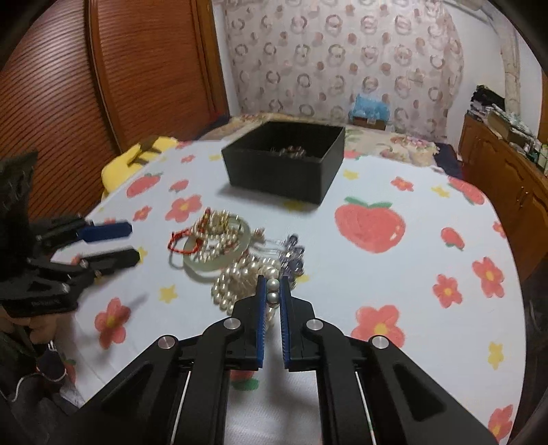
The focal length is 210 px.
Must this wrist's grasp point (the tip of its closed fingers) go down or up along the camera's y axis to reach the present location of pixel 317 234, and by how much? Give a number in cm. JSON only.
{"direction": "up", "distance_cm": 3.3}

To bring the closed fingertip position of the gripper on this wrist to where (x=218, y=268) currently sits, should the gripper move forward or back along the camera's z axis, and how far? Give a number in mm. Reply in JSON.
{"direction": "forward", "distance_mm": 44}

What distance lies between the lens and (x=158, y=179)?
34.0cm

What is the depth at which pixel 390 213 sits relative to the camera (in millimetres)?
214

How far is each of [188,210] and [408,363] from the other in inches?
10.63

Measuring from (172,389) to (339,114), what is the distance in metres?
2.207

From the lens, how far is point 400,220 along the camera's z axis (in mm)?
204

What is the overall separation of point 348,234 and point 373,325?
9.3 centimetres

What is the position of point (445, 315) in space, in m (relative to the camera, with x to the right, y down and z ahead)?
(0.145, 0.071, 0.123)

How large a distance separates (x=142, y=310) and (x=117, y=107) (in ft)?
3.108

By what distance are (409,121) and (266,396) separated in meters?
2.184

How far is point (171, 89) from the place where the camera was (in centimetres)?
85.2

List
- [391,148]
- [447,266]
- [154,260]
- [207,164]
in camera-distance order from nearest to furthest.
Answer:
[447,266]
[154,260]
[207,164]
[391,148]

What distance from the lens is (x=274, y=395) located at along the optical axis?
108 millimetres

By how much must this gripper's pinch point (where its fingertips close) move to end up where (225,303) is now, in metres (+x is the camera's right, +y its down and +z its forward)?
(-0.039, 0.022, 0.030)

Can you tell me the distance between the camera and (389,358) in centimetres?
5.5

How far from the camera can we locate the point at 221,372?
0.053 metres

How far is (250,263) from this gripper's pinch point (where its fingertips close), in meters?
0.034

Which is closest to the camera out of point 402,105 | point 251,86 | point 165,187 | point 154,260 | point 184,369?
point 184,369

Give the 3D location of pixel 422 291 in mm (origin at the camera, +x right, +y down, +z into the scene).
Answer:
(129, 53, 144)

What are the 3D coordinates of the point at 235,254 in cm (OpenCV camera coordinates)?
(-3.3, 2.0, 17.8)

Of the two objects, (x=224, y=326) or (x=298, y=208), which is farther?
(x=298, y=208)

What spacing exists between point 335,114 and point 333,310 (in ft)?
6.945

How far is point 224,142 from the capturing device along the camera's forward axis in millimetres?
418

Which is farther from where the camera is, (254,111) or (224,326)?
(254,111)

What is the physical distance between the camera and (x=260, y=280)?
11.5 centimetres

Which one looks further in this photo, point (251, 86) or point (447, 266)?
point (251, 86)
